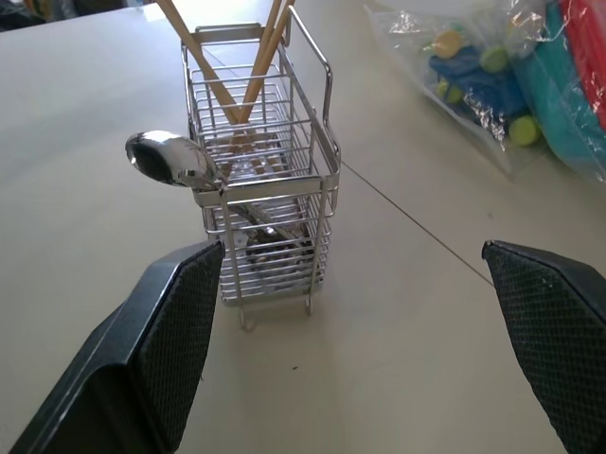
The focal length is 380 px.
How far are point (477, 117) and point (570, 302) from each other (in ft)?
1.484

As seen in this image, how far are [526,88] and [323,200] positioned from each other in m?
0.345

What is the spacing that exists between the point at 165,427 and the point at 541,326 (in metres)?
0.076

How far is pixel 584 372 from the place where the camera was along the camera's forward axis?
0.212 ft

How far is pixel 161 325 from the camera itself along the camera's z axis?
0.209 feet

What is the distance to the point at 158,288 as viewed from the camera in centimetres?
6.9

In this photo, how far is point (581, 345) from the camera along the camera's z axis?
6.5 centimetres

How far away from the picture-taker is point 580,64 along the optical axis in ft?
1.249

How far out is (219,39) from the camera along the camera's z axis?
0.307 m

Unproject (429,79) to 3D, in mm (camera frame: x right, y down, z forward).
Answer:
(171, -194, 486)

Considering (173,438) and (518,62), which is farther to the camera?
(518,62)

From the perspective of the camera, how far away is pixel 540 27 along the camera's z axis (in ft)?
1.348

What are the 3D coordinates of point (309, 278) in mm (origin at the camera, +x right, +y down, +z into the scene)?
(8, 39, 281)

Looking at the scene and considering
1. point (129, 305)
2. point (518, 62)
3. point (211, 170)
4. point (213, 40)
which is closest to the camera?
point (129, 305)

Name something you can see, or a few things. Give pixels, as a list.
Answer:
- metal spoon (171, 157)

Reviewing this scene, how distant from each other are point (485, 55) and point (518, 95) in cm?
6.6

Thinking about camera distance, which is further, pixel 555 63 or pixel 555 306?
pixel 555 63

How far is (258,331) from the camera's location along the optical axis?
289mm
